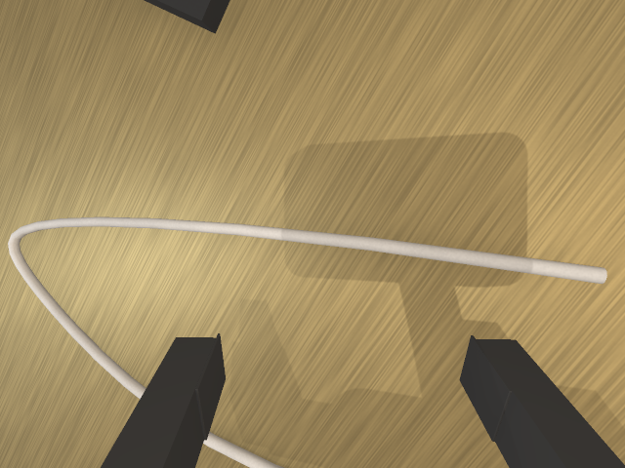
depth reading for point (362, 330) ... 113 mm
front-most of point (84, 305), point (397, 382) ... Point (397, 382)
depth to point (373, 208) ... 111 mm
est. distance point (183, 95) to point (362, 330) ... 123 mm
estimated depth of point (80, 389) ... 159 mm
